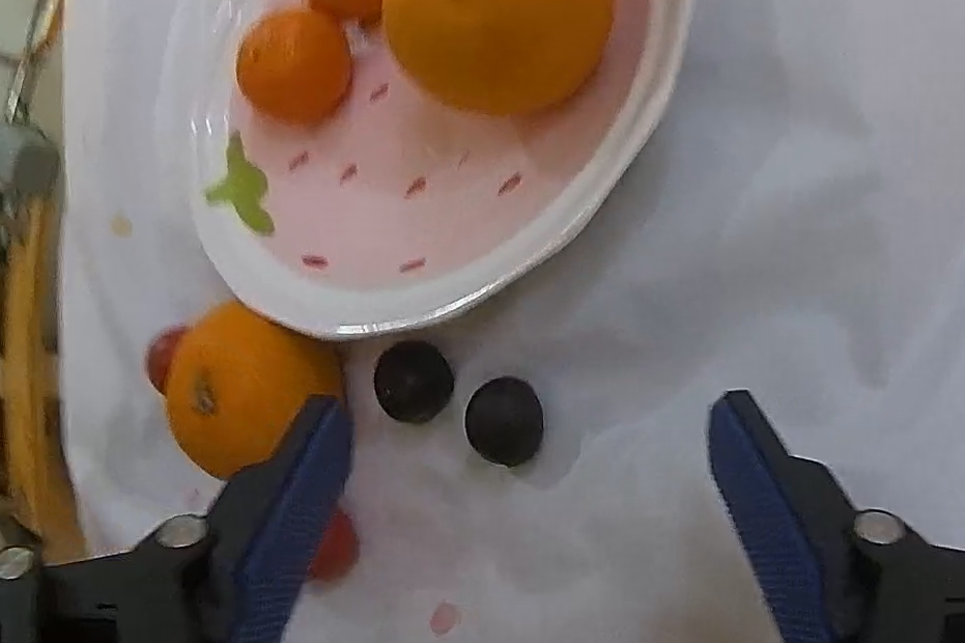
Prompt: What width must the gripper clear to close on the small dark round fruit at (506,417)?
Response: 2.1 cm.

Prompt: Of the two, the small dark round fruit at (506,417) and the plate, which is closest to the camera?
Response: The small dark round fruit.

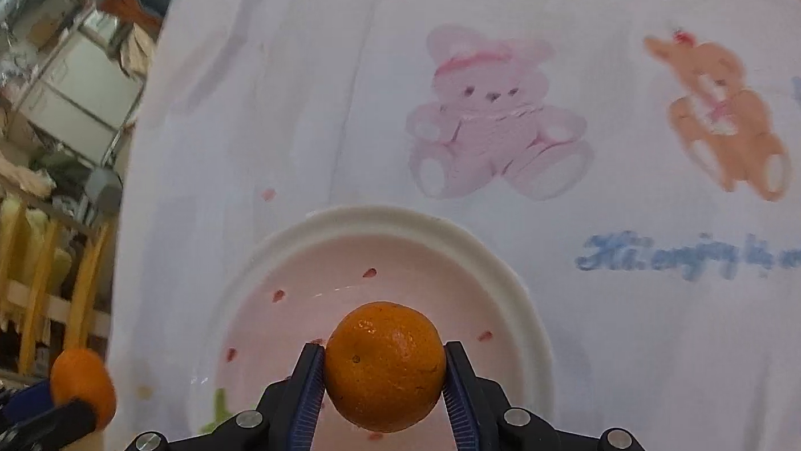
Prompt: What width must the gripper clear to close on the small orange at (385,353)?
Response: 3.9 cm.

